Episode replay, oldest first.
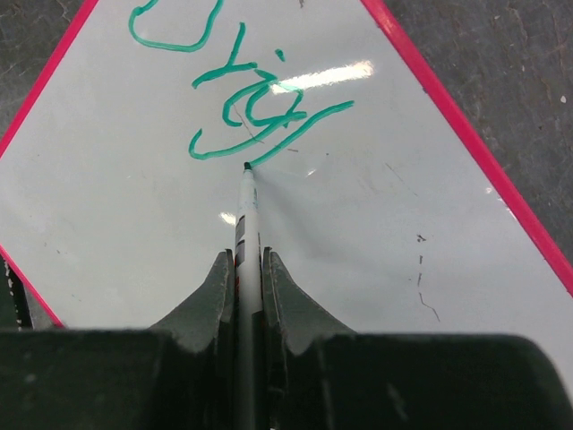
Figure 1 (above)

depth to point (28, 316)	300 mm
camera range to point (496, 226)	163 mm
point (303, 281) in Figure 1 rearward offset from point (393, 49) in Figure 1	50 mm
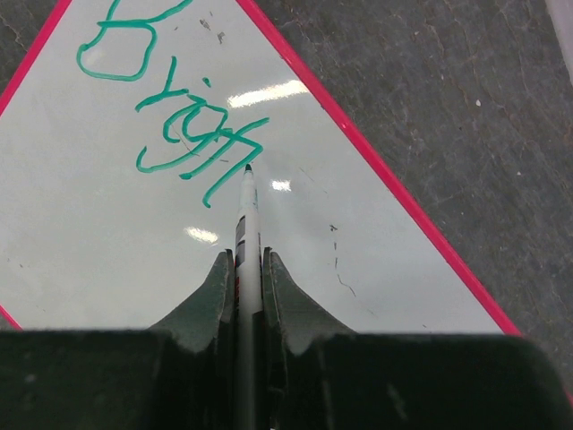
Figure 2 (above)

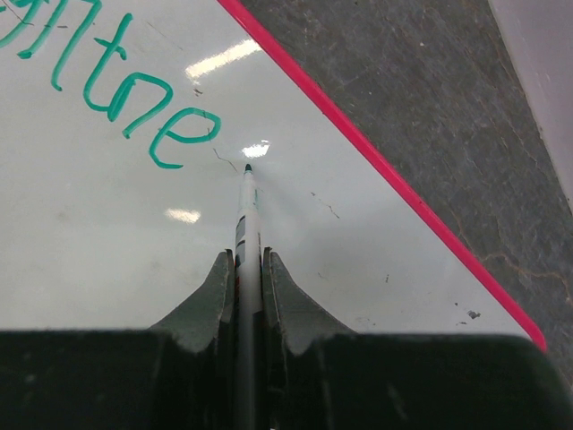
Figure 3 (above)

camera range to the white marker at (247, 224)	147 mm
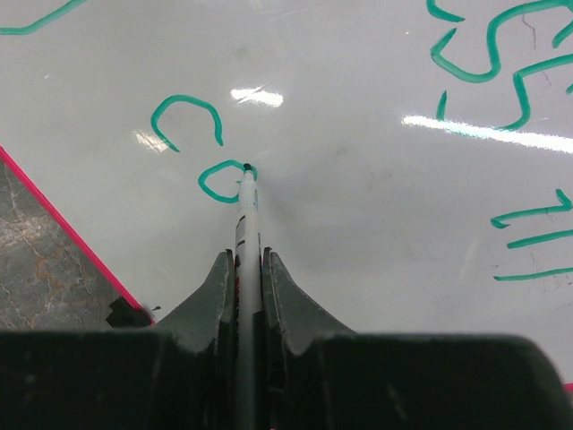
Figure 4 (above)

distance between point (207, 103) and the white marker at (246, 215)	57 mm
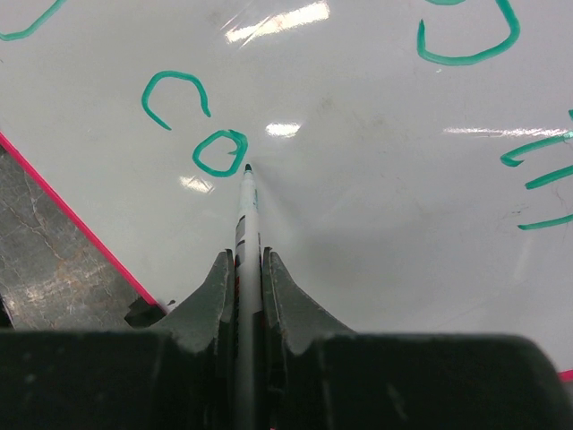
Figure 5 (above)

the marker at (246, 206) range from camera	162 mm
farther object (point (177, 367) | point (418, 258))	point (418, 258)
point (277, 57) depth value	166 mm
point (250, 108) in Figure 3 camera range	176 mm
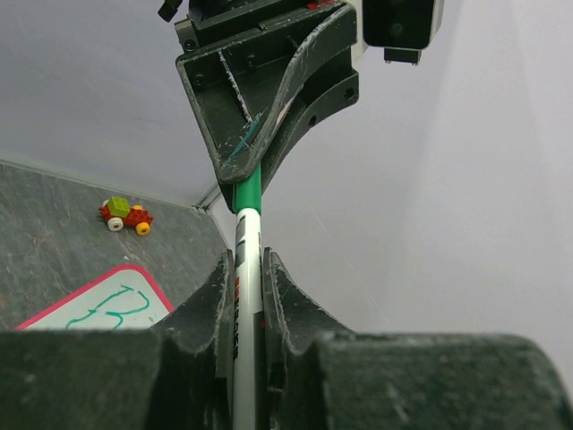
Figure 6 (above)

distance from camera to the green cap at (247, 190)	166 mm
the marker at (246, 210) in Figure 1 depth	160 mm
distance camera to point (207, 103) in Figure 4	173 mm
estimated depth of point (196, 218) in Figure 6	976 mm
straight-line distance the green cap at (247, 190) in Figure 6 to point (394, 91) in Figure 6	763 mm
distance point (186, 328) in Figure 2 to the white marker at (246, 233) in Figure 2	75 mm
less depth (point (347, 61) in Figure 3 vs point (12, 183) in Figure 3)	point (12, 183) in Figure 3
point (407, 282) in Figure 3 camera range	211 mm
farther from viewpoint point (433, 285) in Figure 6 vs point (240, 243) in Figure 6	point (433, 285) in Figure 6
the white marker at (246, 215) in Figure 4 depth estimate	155 mm
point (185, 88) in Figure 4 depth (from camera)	171 mm
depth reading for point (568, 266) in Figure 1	161 mm
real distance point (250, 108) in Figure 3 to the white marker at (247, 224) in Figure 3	59 mm
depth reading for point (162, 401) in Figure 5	30 mm
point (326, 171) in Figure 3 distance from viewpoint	187 mm
